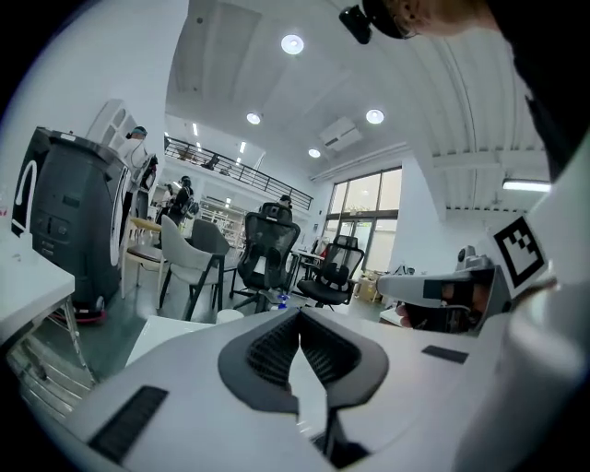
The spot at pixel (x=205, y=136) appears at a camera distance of five hundred twelve centimetres.
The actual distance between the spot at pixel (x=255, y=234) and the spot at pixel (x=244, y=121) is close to six hundred twenty-eight centimetres.
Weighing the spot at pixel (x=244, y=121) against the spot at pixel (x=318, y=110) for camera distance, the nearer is the spot at pixel (x=318, y=110).
